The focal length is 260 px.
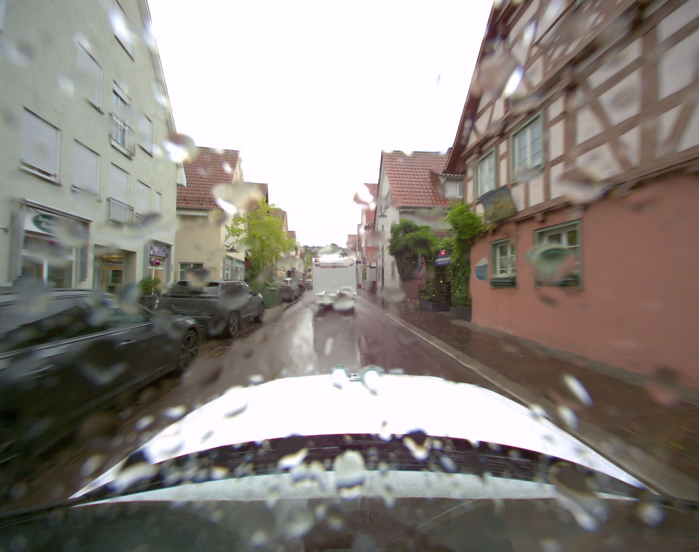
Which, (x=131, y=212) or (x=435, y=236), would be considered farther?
(x=435, y=236)

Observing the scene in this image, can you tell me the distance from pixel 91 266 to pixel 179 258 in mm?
9504

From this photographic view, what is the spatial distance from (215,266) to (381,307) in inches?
451

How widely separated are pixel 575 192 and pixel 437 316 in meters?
5.99

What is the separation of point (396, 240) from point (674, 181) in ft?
34.1

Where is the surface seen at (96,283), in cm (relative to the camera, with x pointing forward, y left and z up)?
(771, 759, -26)

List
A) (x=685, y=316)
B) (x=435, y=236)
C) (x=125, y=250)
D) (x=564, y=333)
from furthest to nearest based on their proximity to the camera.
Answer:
(x=435, y=236) → (x=125, y=250) → (x=564, y=333) → (x=685, y=316)

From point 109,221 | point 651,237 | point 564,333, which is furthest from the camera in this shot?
point 109,221

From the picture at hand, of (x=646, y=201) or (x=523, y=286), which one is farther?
(x=523, y=286)

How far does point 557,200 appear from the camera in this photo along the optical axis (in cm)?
517

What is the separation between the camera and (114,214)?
8.85m

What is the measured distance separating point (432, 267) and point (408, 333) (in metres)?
5.04

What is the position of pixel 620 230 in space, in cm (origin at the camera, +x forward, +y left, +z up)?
(421, -429, 69)

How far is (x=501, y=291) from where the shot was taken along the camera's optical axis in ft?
23.3

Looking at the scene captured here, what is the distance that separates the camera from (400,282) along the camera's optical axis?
16134mm

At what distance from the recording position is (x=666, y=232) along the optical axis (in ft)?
11.9

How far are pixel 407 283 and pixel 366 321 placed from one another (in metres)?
5.92

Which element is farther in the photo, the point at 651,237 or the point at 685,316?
the point at 651,237

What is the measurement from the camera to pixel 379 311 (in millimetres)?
12195

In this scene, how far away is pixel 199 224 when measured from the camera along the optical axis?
17.1 metres

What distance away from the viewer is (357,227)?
159 ft

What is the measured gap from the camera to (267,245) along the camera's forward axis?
13992 millimetres

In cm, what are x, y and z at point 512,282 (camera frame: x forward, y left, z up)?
(662, -400, -19)
